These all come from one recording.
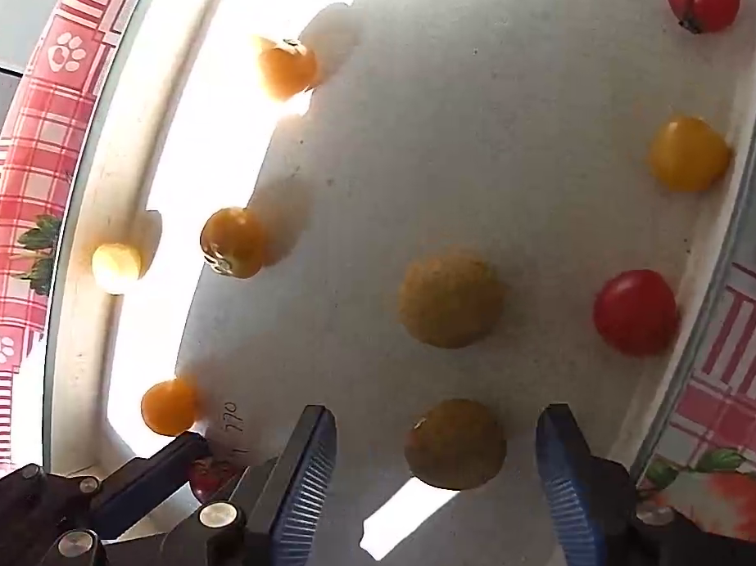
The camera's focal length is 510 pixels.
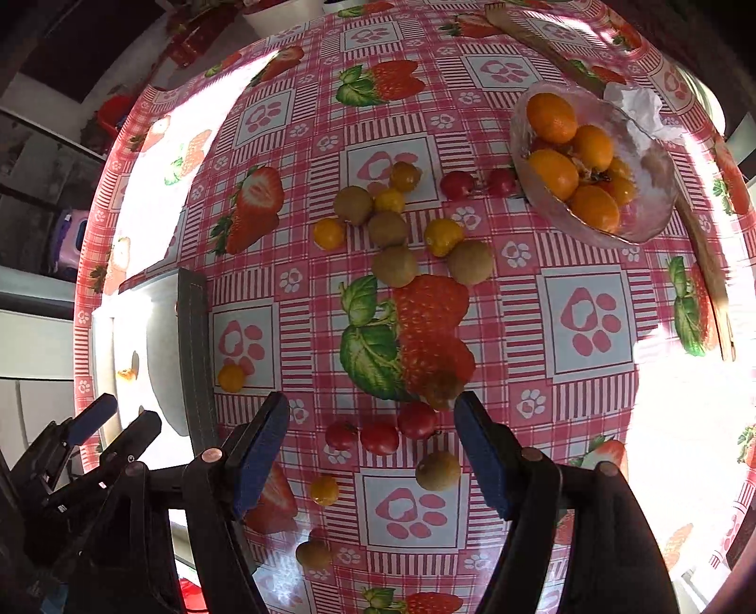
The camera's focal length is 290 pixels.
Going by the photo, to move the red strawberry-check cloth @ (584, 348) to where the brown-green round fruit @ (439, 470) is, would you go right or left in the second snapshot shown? left
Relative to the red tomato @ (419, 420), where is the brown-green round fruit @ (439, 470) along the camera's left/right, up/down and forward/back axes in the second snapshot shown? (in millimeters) 12 right, 28 down, 9 back
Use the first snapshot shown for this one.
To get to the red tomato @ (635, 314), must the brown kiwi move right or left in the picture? right
